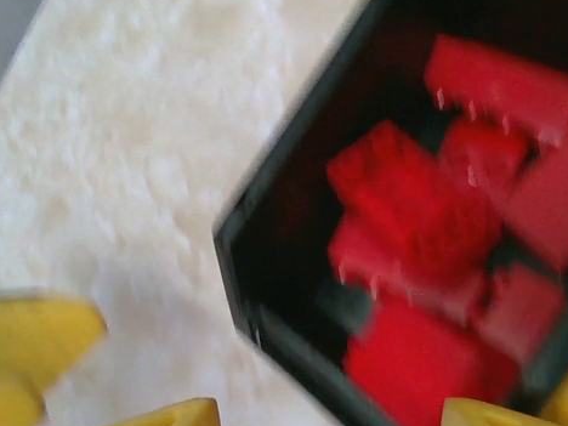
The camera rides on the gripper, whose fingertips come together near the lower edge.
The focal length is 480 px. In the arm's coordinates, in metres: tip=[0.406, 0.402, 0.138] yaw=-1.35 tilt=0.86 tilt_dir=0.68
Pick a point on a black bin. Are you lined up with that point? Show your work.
Black bin: pixel (267, 322)
Where the gripper would land, going straight down: (425, 409)
Gap right in the image ≈ -0.068 m
Gap up in the image ≈ 0.033 m
Image right, in the arm's axes = (cos(yaw), sin(yaw)) = (cos(-1.35), sin(-1.35)) = (0.219, -0.976)
Image up, in the arm's axes = (-sin(yaw), cos(yaw)) = (0.976, 0.219)
Move = gap right · image right + gap up · image up = -0.068 · (0.219, -0.976) + 0.033 · (0.976, 0.219) = (0.017, 0.074) m
New position = tip + move = (0.406, 0.402) + (0.017, 0.074) = (0.423, 0.476) m
Distance to move = √(0.017² + 0.074²) = 0.076 m
Lined up (within 0.02 m)? 0.076 ≥ 0.02, so no
